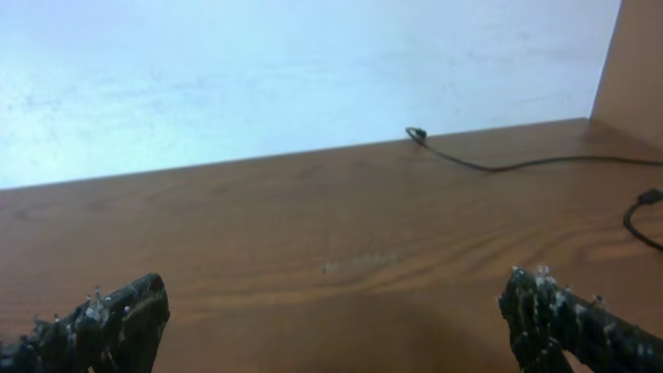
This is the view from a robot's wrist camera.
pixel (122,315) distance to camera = 7.4cm.
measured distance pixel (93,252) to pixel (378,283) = 35.4cm.
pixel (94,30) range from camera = 49.6cm.
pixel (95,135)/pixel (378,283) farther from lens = Pixel (95,135).
